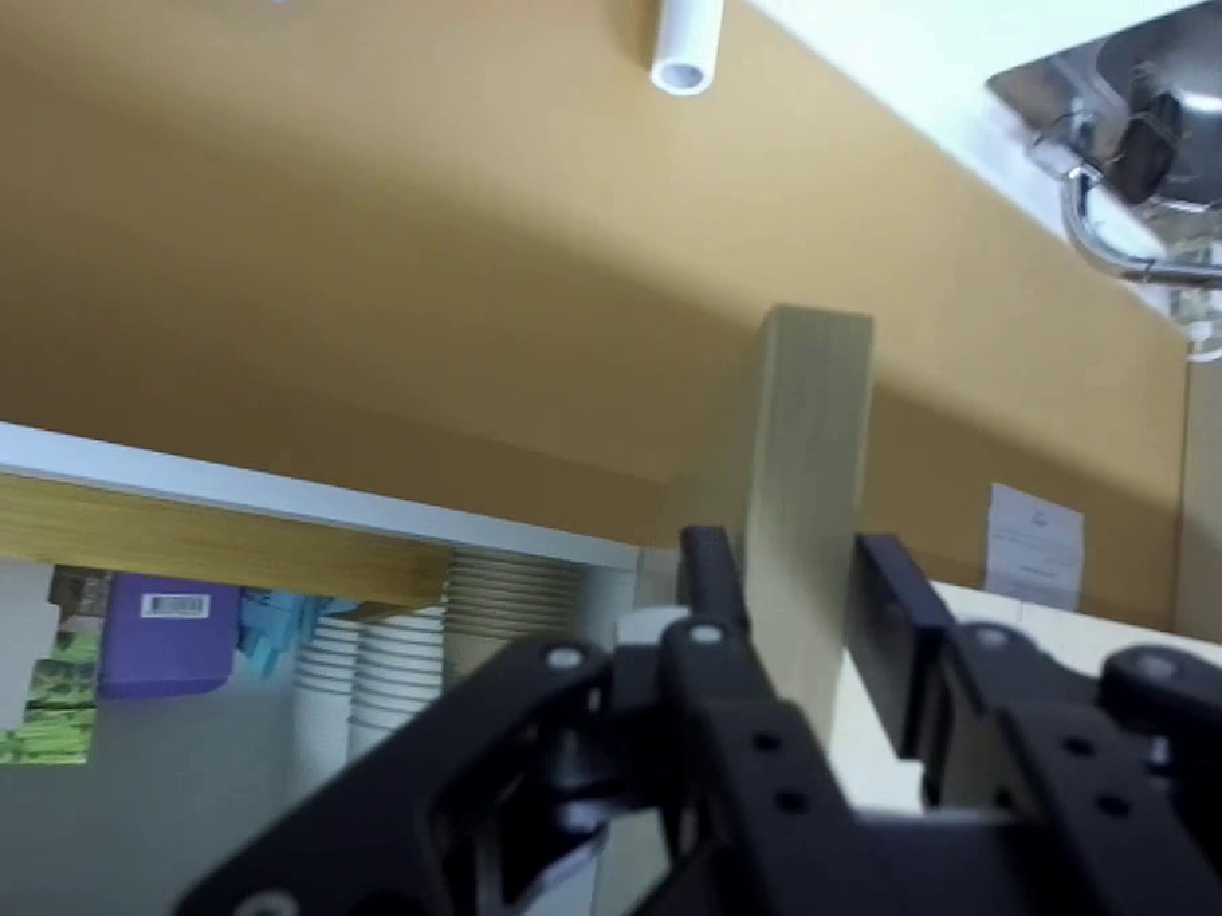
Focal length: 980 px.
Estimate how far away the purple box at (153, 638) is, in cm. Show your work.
Physical span ~ 6.7 cm
Endpoints: (105, 634), (233, 647)
Span in pixels = sqrt((233 - 105)**2 + (647 - 634)**2) = 129 px
Distance = focal length * physical span / span in pixels = 980 * 6.7 / 129 = 50.9 cm
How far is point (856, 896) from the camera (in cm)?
7.5
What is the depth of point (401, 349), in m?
0.793
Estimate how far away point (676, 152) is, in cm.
100.4
